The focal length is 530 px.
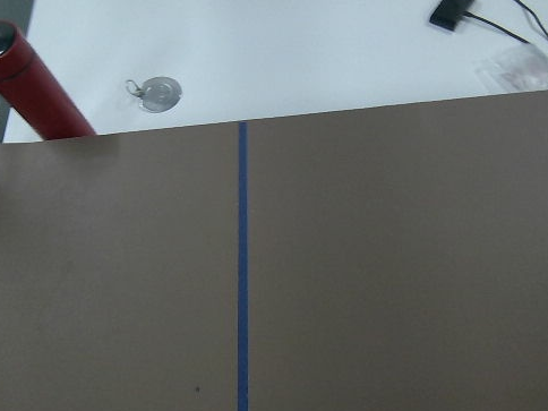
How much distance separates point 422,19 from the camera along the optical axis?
0.732m

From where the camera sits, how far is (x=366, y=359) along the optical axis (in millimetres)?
485

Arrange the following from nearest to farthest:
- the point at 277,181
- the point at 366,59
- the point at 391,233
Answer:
the point at 391,233 < the point at 277,181 < the point at 366,59

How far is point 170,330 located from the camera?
514 millimetres

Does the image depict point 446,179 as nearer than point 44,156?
Yes

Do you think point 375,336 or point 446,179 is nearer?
point 375,336

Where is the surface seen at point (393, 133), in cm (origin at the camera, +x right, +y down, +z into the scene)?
(13.2, -8.0, 58.4)

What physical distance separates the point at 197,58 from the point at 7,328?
428mm

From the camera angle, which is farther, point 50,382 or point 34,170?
point 34,170

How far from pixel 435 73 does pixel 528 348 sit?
37.3 centimetres

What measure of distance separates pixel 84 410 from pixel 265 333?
18.4 cm

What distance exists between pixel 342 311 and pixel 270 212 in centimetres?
13.0

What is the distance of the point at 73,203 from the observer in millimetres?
585

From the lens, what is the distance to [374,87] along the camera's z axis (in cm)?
69.0

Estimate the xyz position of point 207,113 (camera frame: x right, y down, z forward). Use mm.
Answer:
(-88, -122, 705)

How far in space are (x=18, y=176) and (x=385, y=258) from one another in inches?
16.65

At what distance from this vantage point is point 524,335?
1.576 feet

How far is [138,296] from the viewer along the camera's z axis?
0.532m

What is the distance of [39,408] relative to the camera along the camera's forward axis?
494 millimetres

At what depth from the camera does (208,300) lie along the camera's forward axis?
523mm

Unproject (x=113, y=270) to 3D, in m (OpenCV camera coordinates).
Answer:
(-0.167, 0.067, 0.547)

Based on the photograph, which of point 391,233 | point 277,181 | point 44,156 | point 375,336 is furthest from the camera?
point 44,156

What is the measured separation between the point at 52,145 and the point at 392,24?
47.4 cm
